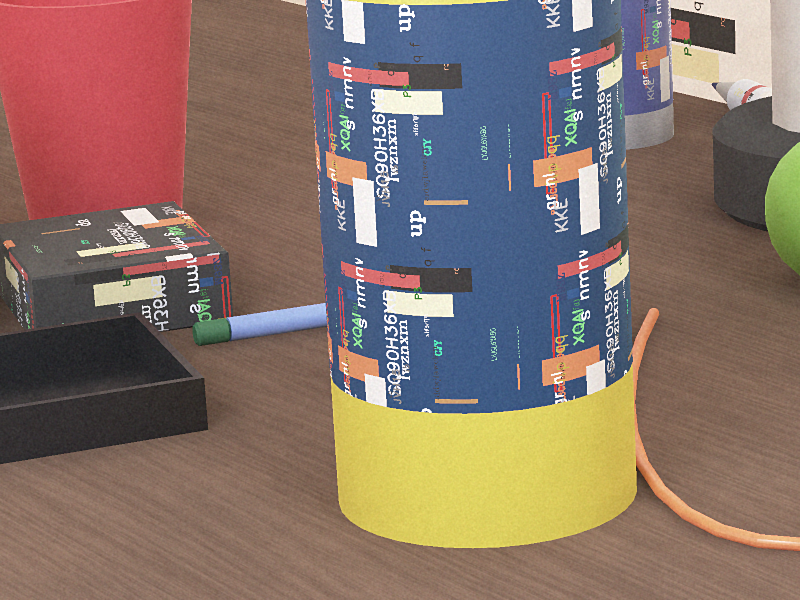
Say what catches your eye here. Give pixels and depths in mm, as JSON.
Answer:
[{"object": "box", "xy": [114, 268], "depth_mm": 1022}]

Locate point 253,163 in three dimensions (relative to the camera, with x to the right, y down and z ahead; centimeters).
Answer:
(-6.3, -5.9, 126.4)

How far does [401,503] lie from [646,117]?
46.0cm

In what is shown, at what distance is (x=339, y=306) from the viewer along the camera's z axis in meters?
0.825

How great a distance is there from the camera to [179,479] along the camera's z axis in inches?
34.93

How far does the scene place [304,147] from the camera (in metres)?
1.287

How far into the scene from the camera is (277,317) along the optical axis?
3.345ft

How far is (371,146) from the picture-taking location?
79.6cm

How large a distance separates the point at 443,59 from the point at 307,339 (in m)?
0.253

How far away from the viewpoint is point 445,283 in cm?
79.8

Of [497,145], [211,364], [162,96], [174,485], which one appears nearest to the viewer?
[497,145]

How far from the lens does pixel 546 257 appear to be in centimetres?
79.9

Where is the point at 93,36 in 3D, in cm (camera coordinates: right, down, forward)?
(-11.5, -9.9, 109.2)

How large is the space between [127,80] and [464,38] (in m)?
0.346

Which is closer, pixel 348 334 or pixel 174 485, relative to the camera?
pixel 348 334

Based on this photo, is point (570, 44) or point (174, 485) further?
point (174, 485)

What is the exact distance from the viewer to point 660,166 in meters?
1.221

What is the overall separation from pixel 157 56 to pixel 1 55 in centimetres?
6.0
